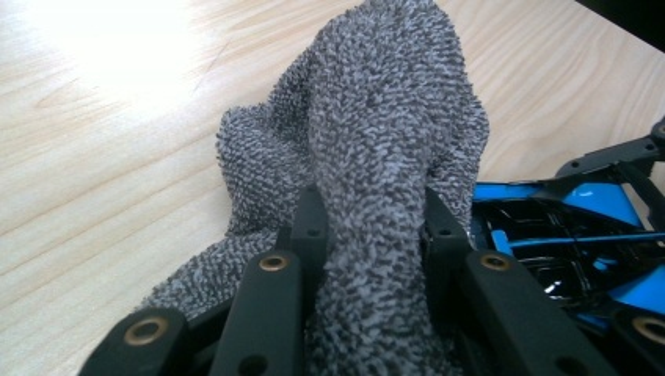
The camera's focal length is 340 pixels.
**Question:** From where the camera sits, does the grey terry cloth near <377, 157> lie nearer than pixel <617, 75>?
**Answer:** Yep

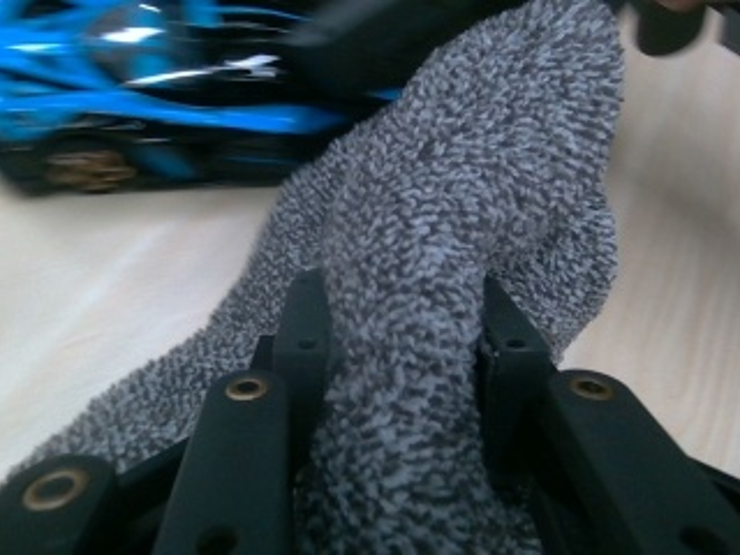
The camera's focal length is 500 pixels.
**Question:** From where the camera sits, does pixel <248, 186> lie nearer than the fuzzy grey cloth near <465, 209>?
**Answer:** Nope

